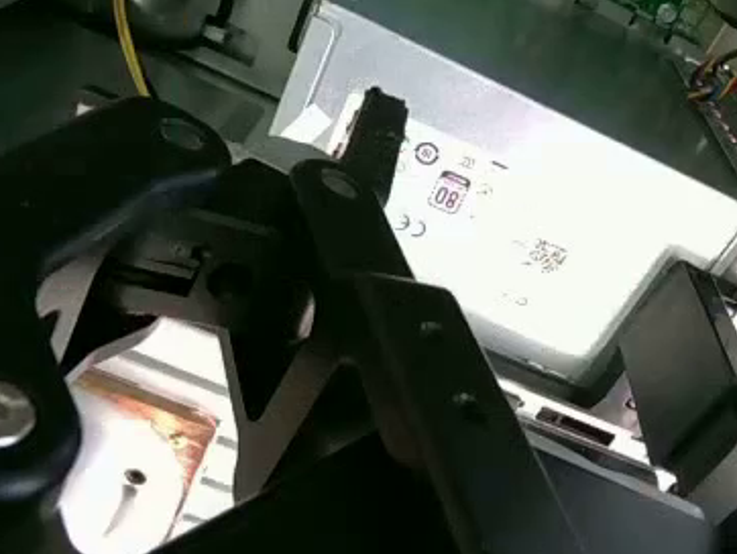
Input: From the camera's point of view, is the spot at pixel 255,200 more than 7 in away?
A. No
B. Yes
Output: A
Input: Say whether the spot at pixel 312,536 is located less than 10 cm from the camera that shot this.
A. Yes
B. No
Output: A
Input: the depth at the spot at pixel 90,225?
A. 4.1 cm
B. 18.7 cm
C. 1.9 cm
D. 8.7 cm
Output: D
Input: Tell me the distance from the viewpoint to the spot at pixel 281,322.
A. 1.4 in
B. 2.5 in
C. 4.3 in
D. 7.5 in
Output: C
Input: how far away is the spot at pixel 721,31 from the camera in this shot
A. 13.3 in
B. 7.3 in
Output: A
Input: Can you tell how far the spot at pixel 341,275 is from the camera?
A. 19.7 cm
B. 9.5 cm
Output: B
